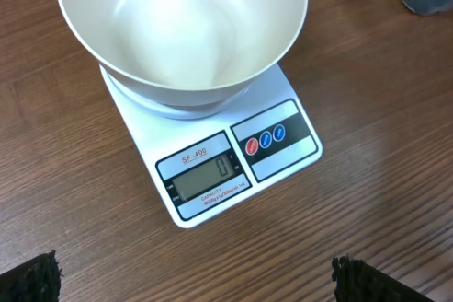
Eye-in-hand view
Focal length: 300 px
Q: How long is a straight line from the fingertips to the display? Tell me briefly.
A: Looks like 6.4 inches.
